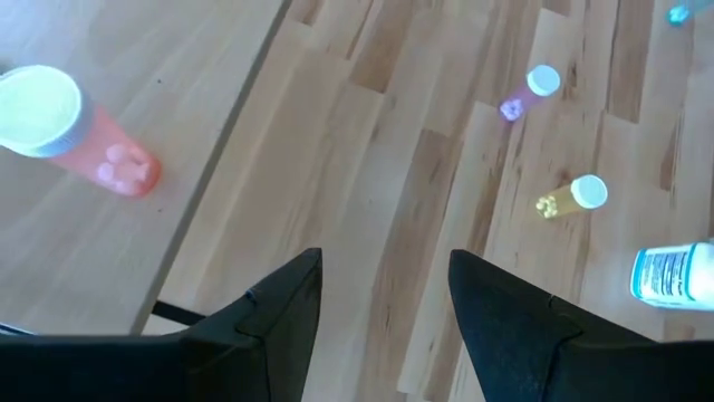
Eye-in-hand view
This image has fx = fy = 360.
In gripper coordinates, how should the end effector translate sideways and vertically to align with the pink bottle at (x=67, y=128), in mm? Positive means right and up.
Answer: -95, 40
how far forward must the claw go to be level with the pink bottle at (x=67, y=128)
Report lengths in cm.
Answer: 0.8
